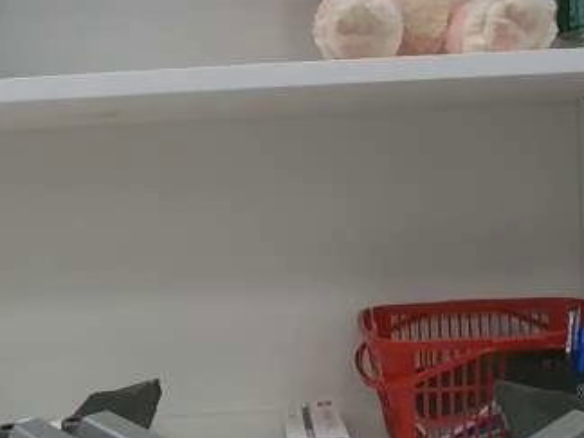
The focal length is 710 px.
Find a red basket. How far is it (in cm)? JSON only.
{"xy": [433, 357], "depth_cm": 60.8}
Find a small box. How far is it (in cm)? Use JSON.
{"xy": [316, 429], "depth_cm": 66.5}
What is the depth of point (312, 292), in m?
0.78
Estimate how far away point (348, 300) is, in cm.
77.9
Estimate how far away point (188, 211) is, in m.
0.77
